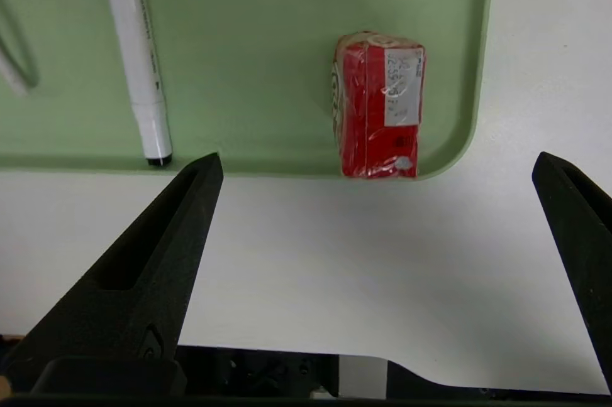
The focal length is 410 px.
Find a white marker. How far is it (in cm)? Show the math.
Location: (140, 75)
Endpoints: (123, 62), (155, 55)
Size in pixels = sqrt((155 - 123)^2 + (62 - 55)^2) = 33 px
Physical size: about 1.6 cm
Distance from the camera = focal length * physical size / size in pixels = 410 * 1.6 / 33 = 19.9 cm
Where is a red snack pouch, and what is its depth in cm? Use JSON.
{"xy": [378, 66], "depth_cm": 13.5}
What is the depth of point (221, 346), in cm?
30.2
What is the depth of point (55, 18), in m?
0.225
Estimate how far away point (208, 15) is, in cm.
21.8
